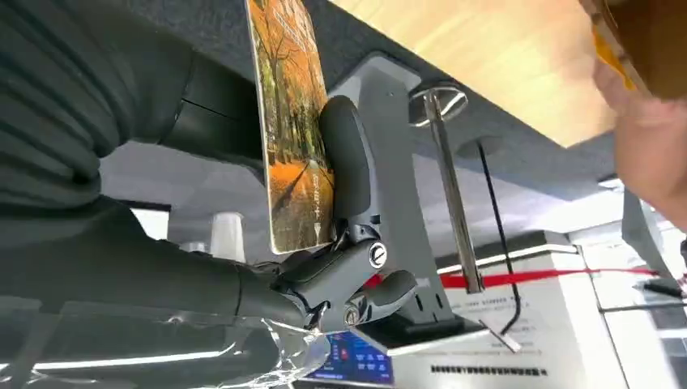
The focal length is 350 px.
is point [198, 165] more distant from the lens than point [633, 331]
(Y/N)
N
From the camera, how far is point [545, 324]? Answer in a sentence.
That's 4.51 m.
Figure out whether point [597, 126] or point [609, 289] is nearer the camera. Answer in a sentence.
That would be point [597, 126].
